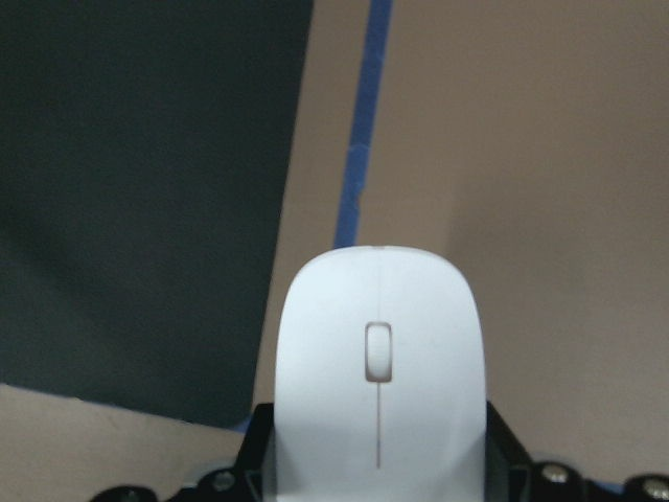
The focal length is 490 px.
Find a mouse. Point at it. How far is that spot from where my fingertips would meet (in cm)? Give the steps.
Where the fingertips would meet: pixel (372, 426), depth ~ 16.0 cm
Mouse: pixel (379, 386), depth ~ 13.5 cm
Ahead = object depth - fingertip depth = 13.5 - 16.0 = -2.5 cm
Right of the fingertips ~ 0.0 cm
Down from the fingertips ~ -2.0 cm
Distance = sqrt(ahead**2 + right**2 + down**2) = sqrt((-2.5)**2 + 0.0**2 + (-2.0)**2) = 3.2 cm
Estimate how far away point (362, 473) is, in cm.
13.5
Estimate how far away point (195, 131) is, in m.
0.223
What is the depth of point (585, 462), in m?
0.226
